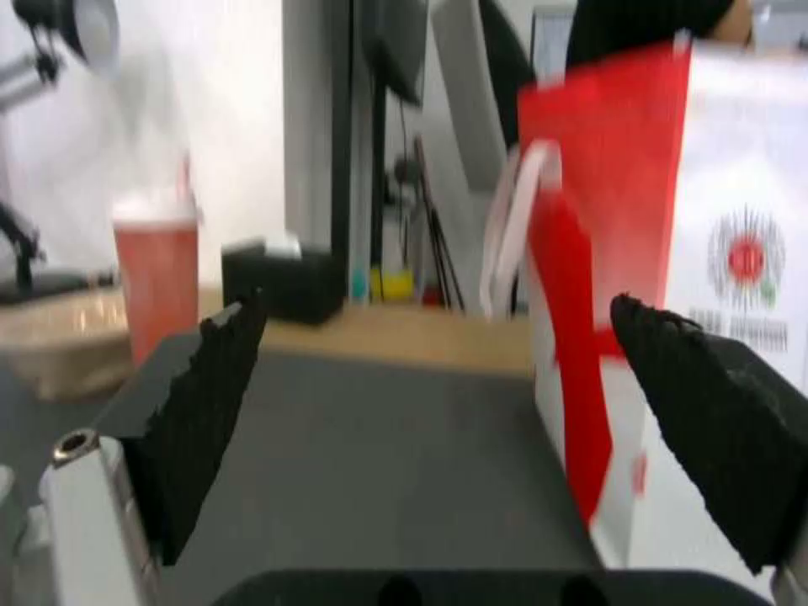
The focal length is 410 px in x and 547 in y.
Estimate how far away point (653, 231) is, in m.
0.27
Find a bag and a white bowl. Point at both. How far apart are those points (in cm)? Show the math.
Bag: pixel (677, 203), depth ≈ 26.1 cm
White bowl: pixel (66, 343), depth ≈ 45.6 cm
Offset in the image plane ≈ 56.4 cm
Depth offset = 45.6 - 26.1 = 19.5 cm
Straight-line distance = √(offset in the image plane² + depth offset²) = √(56.4² + 19.5²) = 59.7 cm
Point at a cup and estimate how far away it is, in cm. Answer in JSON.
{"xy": [156, 225], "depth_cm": 40.1}
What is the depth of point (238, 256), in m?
0.76
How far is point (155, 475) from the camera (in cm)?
7.2
